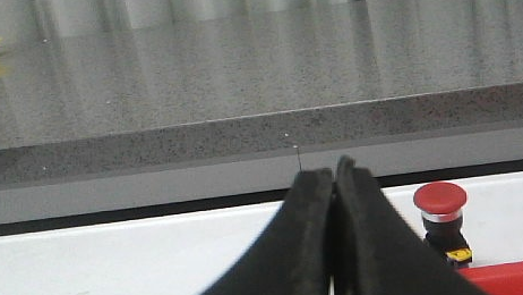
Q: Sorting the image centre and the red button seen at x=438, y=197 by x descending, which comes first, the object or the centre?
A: The object.
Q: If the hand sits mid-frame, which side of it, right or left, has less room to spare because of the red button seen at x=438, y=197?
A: Right.
